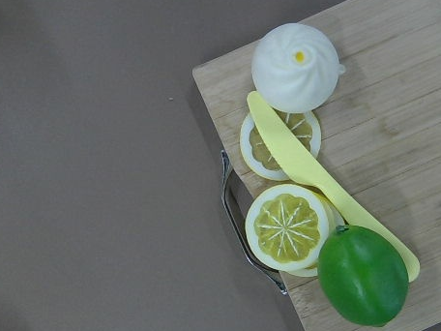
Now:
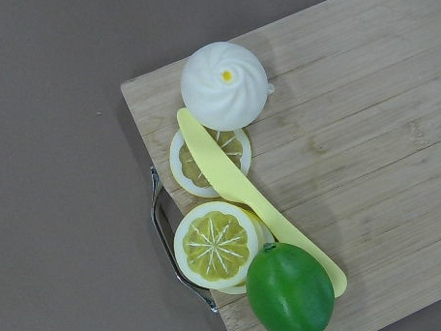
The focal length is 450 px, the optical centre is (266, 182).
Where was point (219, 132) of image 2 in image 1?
[288, 114]
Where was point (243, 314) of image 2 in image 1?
[313, 296]
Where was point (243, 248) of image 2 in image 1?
[313, 230]
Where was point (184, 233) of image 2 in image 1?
[255, 215]
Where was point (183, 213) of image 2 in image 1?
[253, 196]
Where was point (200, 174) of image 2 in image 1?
[270, 157]
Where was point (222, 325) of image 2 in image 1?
[292, 307]
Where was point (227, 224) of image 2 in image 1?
[298, 206]
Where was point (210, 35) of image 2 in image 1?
[278, 18]
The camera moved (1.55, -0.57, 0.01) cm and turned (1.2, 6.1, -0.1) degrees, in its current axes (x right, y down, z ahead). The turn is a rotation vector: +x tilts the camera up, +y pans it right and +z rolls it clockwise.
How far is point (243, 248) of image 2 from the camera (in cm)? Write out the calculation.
In image 1: (313, 230)
Lens distortion: small
With the camera's turn undone = (313, 230) rotated by (-1.2, -6.1, 0.1) degrees = (265, 239)
Disparity in x = 265 - 243 = 22 px
Pixels from centre = 265 - 266 = -1 px
Depth = (focal length · move right - pixels from centre · move ahead) / disparity = (450 · 1.55 - (-1) · 0.01) / 22 = (697.5 - (-0.01)) / 22 = 697.51 / 22 = 31.7 cm
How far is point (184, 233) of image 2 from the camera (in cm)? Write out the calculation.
In image 1: (255, 215)
Lens distortion: small
With the camera's turn undone = (255, 215) rotated by (-1.2, -6.1, 0.1) degrees = (207, 225)
Disparity in x = 207 - 184 = 23 px
Pixels from centre = 207 - 266 = -59 px
Depth = (focal length · move right - pixels from centre · move ahead) / disparity = (450 · 1.55 - (-59) · 0.01) / 23 = (697.5 - (-0.59)) / 23 = 698.09 / 23 = 30.4 cm
